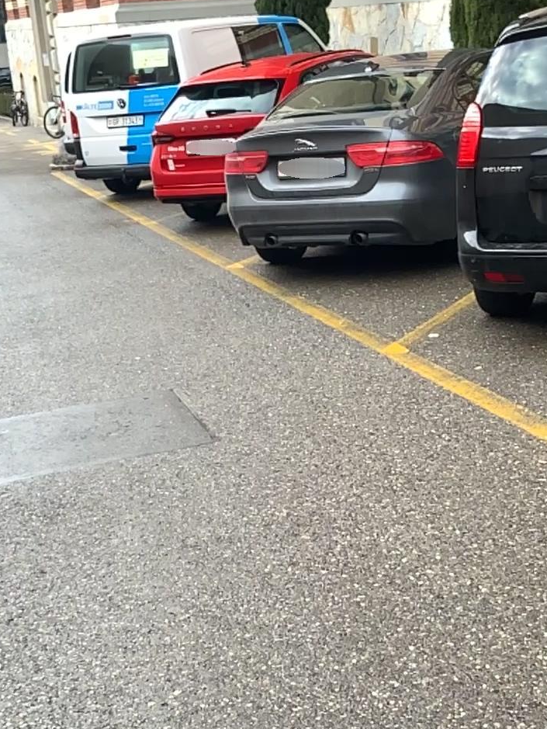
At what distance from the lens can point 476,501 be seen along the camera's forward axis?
13.7 ft

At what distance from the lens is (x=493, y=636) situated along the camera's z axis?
128 inches

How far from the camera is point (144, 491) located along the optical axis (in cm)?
470

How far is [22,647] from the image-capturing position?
3521 mm

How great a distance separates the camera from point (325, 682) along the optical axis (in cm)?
313

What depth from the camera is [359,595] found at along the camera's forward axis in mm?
3608

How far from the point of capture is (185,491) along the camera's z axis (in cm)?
465

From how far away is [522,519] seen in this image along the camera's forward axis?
3996 millimetres

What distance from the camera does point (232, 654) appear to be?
11.0 ft
